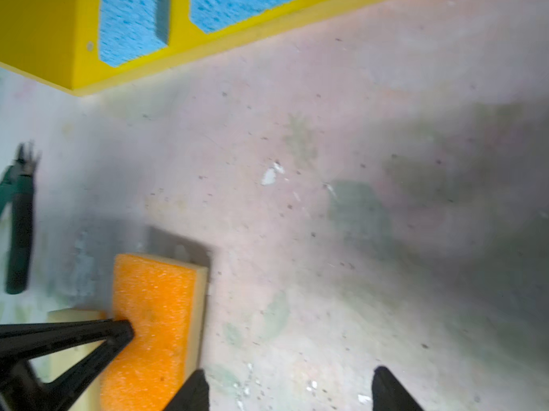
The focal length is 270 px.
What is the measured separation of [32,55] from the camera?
28.1 cm

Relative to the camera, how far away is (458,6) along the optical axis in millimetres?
139

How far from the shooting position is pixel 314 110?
174 mm

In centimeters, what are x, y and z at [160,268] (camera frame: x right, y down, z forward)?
(-7.7, 4.1, 18.4)

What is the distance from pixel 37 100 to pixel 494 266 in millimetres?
505

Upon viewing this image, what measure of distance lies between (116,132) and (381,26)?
0.823 feet

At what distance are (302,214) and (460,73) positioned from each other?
0.348ft

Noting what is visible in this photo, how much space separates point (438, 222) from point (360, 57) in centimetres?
9.8

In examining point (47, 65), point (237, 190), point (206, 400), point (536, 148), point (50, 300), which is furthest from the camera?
point (50, 300)

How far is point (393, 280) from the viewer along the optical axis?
0.141 metres

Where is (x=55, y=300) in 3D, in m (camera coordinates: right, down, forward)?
(-0.261, 0.108, 0.327)

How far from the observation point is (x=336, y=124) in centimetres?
16.5

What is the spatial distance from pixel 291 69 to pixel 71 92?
0.264 meters

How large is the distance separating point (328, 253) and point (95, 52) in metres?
0.295

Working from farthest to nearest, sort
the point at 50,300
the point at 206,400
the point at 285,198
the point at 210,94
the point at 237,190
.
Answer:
1. the point at 50,300
2. the point at 210,94
3. the point at 237,190
4. the point at 285,198
5. the point at 206,400

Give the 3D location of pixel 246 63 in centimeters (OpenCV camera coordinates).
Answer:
(-1.9, -9.5, 20.4)

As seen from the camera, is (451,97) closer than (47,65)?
Yes

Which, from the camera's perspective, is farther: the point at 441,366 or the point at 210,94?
the point at 210,94

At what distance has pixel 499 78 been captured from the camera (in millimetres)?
127

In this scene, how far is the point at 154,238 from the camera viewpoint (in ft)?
0.795

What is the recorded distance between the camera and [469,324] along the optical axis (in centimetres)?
12.2

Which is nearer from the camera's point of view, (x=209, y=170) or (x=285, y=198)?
(x=285, y=198)

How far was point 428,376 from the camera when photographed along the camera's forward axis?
5.05 inches
